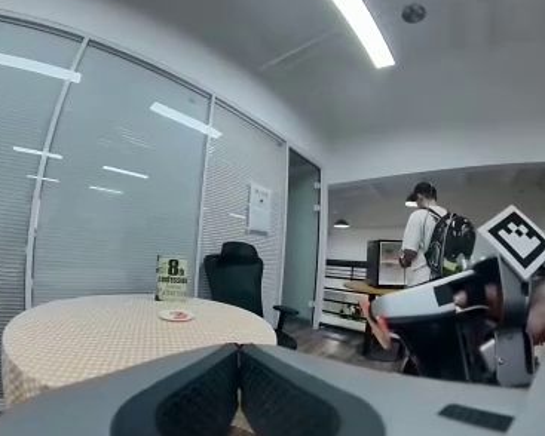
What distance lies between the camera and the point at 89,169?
1.023 m

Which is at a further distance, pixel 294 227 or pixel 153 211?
pixel 294 227

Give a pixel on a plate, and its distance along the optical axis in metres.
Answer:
(177, 315), 0.823 metres

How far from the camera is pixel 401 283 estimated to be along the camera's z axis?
2.139 m

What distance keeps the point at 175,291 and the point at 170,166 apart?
0.882 metres

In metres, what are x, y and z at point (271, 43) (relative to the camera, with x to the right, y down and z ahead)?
(0.051, -1.907, 2.167)

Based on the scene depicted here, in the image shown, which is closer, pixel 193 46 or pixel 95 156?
pixel 95 156

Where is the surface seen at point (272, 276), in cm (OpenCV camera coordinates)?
(0.9, 60.9, 229.4)

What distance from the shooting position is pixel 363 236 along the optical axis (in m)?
4.243

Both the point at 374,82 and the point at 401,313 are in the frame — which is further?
the point at 374,82

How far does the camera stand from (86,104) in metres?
1.007

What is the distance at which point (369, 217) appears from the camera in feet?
13.977

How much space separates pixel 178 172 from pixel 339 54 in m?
2.309

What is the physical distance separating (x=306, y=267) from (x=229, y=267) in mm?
1701

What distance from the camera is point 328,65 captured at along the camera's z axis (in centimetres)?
253.7

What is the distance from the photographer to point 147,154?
52.24 inches

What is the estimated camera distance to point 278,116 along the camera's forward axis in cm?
255.6

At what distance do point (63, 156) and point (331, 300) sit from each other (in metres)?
3.497
